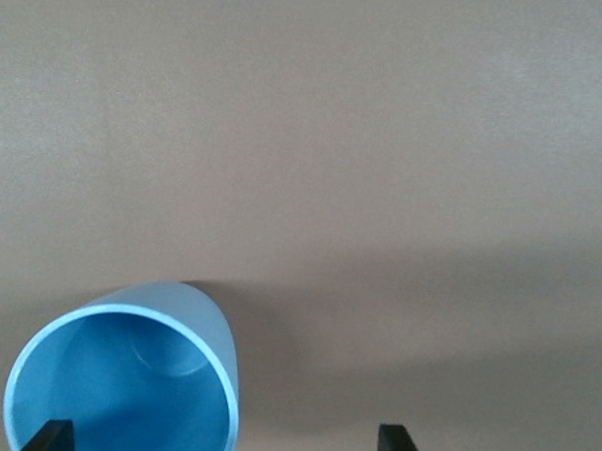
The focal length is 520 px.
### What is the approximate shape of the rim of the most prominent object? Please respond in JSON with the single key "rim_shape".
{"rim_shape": "round"}

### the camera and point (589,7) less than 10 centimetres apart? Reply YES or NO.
NO

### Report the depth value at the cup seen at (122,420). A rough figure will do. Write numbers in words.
twenty-two centimetres

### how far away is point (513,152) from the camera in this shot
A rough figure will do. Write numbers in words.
twenty-seven centimetres

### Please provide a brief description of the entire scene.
A blue cup occupies the lower left of the view, with its open end facing the camera, against a plain greyish-beige surface. Two dark gripper tips are visible at the bottom edge. The remainder of the surface is empty apart from soft shadows.

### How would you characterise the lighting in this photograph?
Rather dim, with soft shadows

